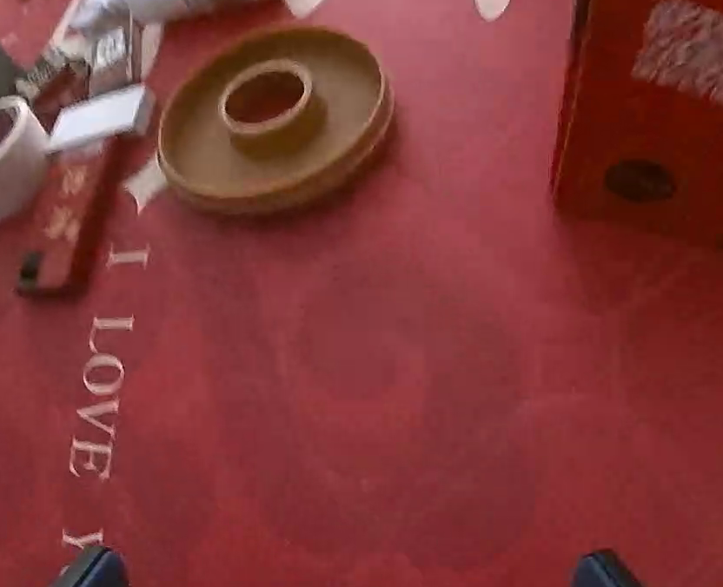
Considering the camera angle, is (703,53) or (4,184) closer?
(703,53)

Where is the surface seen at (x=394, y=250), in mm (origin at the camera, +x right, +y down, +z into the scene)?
(10, -13, 157)

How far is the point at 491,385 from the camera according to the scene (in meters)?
0.137

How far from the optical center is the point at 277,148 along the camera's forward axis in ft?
0.556

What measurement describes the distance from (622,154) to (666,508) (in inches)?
3.56

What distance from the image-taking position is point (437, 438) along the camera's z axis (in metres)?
0.134

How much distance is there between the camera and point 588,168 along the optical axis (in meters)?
0.129

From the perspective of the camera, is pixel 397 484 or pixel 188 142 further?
pixel 188 142

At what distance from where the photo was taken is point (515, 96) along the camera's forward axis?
0.564ft

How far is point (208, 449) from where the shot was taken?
0.145m

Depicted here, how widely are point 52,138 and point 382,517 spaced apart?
205mm

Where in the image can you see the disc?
[275,119]

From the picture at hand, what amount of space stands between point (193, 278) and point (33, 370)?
73mm

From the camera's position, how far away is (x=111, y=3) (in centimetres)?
23.3

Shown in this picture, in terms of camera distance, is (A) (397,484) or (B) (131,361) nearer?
(A) (397,484)

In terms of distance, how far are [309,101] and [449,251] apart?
0.066 meters

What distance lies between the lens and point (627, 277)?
141mm

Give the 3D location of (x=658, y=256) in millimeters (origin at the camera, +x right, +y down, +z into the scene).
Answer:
(87, -14, 142)
